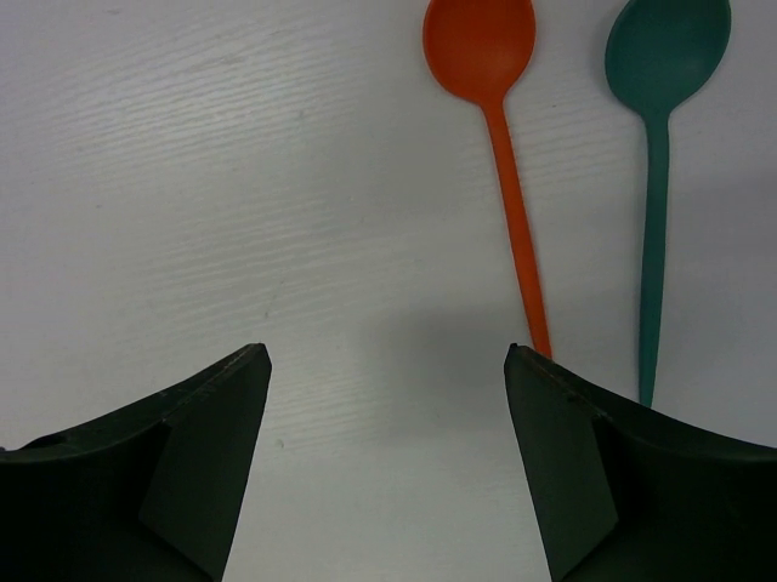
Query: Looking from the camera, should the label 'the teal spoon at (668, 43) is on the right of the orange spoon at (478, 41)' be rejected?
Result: No
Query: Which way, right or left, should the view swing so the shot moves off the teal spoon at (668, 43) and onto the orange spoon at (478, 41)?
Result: Left
